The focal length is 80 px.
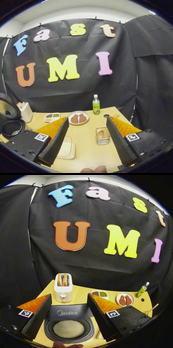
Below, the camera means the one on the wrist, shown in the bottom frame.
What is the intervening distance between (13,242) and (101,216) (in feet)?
2.632

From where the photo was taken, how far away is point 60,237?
0.629 m

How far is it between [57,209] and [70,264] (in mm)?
636

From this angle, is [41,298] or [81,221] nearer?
[41,298]

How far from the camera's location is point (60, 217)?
55.7cm

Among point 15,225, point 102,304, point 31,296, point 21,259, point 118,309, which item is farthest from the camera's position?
point 31,296

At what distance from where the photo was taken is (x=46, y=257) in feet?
2.249

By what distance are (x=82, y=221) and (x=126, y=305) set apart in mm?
843

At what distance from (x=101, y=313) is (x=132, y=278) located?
780 mm

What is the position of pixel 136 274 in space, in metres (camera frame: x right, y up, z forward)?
(0.517, -0.137, 0.654)

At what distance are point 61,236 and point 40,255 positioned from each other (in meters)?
0.332

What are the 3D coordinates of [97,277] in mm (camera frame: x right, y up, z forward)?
(109, -171, 724)

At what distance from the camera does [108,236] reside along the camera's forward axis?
23.47 inches

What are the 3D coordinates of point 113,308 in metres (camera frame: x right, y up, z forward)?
(0.043, -0.074, 0.086)

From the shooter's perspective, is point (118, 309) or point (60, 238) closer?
point (118, 309)

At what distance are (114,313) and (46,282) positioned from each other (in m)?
0.961

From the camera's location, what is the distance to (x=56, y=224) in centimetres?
58.1

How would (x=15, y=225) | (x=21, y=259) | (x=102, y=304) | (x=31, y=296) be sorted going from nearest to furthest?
1. (x=102, y=304)
2. (x=15, y=225)
3. (x=21, y=259)
4. (x=31, y=296)

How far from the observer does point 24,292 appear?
23.33 inches

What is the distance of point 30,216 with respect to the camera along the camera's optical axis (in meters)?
0.477

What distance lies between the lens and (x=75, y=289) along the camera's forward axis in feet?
1.931

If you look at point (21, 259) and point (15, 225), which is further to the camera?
point (21, 259)

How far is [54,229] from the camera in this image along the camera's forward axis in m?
0.609
